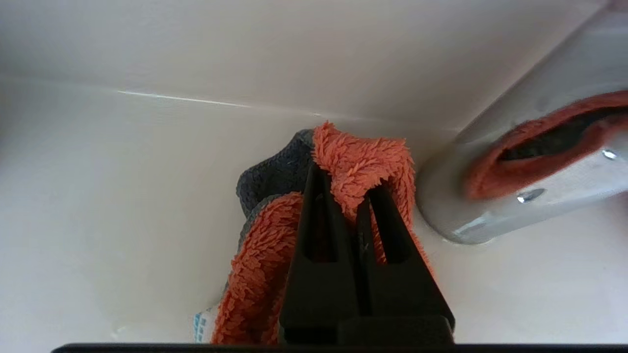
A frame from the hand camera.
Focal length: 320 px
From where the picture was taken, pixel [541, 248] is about 7.1 inches away.
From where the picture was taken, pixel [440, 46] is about 6.0 inches away.
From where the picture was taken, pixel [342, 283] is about 3.0 inches away.
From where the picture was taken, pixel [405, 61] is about 6.2 inches away.
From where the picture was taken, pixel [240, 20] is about 5.5 inches away.
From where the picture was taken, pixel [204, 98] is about 7.1 inches away.
